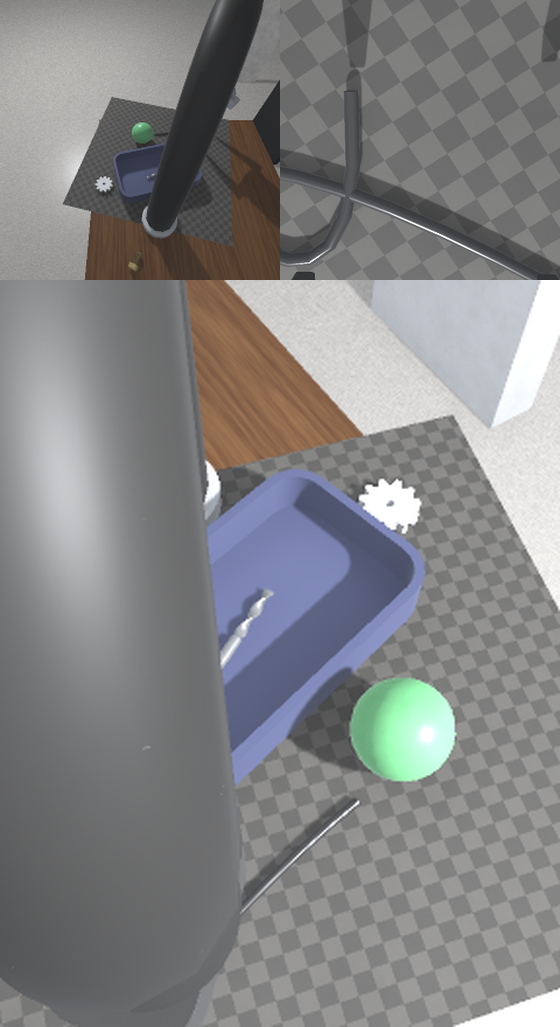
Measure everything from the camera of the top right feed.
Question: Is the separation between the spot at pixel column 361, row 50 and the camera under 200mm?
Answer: Yes.

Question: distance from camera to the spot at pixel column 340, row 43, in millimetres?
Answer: 160mm.

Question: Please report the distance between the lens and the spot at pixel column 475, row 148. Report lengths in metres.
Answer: 0.168m.

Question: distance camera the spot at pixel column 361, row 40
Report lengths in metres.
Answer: 0.159m.

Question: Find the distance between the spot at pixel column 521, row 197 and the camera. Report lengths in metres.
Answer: 0.173m.

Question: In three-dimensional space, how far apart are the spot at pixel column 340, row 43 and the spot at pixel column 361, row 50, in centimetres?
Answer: 0.8cm.

